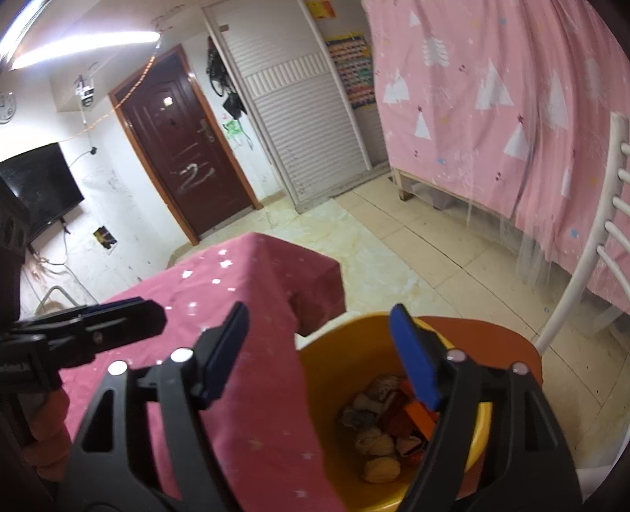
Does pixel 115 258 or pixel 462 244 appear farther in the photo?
pixel 115 258

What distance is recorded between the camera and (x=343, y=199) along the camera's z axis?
1.971m

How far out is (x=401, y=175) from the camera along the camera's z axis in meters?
1.517

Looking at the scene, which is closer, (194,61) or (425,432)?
(425,432)

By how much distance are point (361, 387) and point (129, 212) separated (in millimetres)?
2517

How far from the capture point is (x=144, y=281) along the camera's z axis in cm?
34.3

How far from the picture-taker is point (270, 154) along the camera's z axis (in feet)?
5.746

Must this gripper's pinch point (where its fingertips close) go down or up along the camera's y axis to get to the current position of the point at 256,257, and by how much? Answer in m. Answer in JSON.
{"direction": "up", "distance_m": 0.026}

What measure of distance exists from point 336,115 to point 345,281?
1330 mm

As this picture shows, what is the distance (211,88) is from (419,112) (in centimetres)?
190.4

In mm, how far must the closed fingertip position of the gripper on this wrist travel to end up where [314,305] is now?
299

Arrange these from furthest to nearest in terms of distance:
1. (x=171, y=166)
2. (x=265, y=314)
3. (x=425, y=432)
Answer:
(x=171, y=166)
(x=425, y=432)
(x=265, y=314)

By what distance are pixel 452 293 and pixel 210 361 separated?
1.079 meters

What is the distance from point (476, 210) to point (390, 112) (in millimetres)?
756

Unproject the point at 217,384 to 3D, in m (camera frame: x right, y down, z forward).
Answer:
(-0.035, 0.047, 0.069)

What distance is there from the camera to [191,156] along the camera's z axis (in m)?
2.089

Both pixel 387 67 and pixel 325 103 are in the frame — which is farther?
pixel 325 103

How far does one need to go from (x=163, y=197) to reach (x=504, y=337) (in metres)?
2.751

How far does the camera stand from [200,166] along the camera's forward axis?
2.167 metres

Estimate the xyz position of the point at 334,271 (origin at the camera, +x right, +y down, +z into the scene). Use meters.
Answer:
(0.027, 0.039, 0.416)

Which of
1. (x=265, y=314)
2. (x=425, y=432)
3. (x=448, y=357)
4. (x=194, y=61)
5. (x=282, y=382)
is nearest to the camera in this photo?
(x=448, y=357)

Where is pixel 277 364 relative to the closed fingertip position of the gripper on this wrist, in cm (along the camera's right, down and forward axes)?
(-3.9, 6.8, 7.0)

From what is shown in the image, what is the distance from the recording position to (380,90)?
1213 mm

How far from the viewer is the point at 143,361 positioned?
187 millimetres

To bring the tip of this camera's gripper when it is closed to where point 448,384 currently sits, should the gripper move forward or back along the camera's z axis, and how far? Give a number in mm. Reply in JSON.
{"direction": "back", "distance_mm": 68}

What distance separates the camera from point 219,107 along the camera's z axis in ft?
6.251

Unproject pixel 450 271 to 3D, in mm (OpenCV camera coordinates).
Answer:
(621, 111, 1027)
